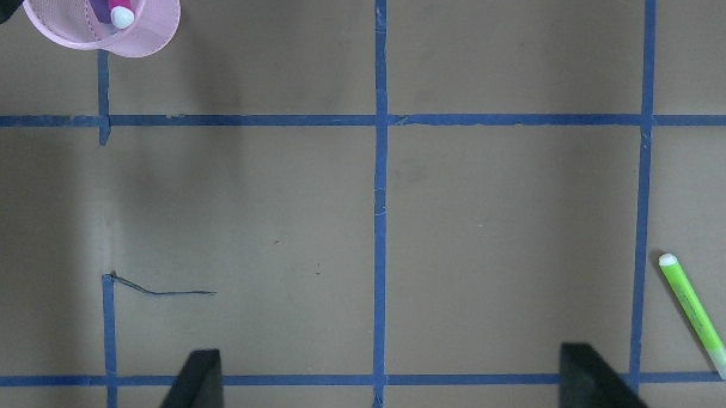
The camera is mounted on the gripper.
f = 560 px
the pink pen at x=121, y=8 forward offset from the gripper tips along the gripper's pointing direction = 25.2 centimetres
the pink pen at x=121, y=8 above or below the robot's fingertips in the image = above
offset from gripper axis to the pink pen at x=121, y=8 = left by 17.2 centimetres, up by 13.7 centimetres
